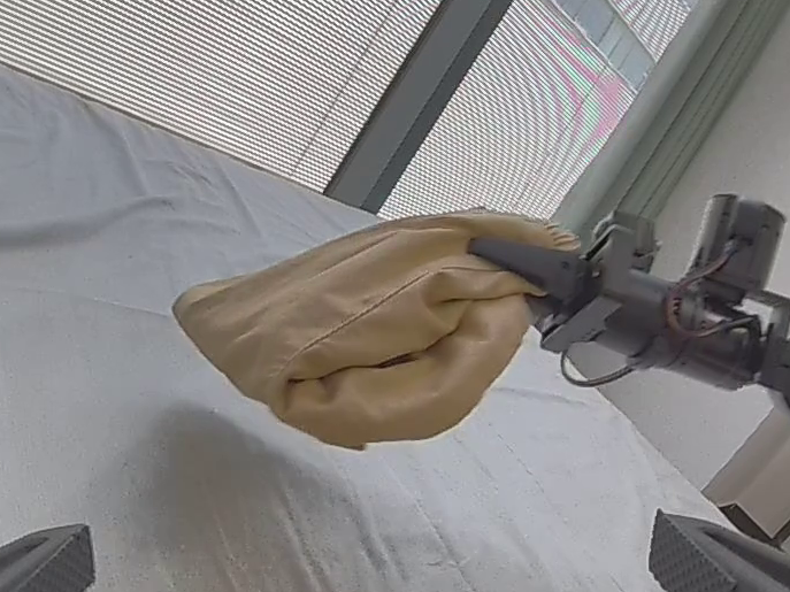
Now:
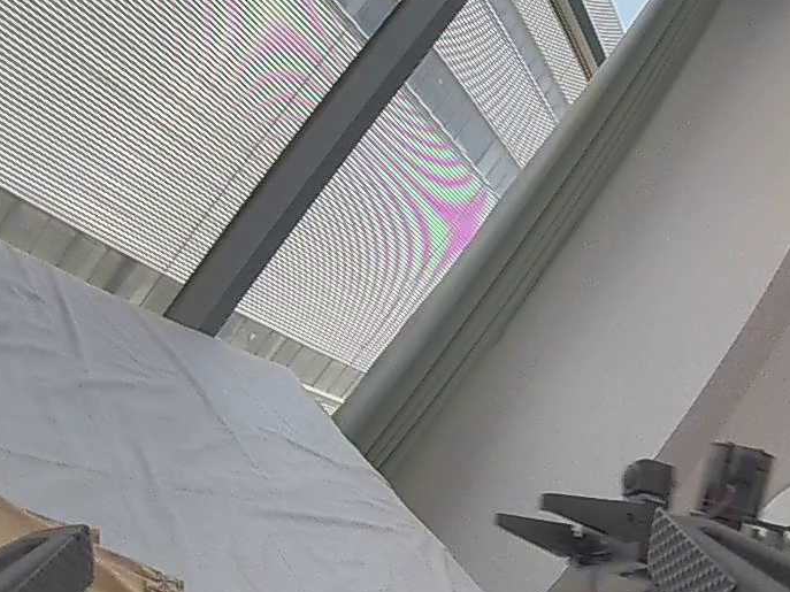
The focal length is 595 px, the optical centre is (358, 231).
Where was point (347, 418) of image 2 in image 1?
hidden
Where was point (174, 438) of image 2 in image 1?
hidden
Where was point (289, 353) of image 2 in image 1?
hidden
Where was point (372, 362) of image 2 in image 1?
hidden
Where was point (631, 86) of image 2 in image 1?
out of view
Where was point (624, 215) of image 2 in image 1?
out of view
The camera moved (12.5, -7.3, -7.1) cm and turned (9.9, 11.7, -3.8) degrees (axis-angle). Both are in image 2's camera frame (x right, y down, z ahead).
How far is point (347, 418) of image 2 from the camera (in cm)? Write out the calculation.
Same point in image 1: hidden, so can't triangulate
Depth ≈ 207.9 cm
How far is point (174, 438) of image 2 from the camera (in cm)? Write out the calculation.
Same point in image 1: hidden, so can't triangulate
Depth ≈ 95.9 cm
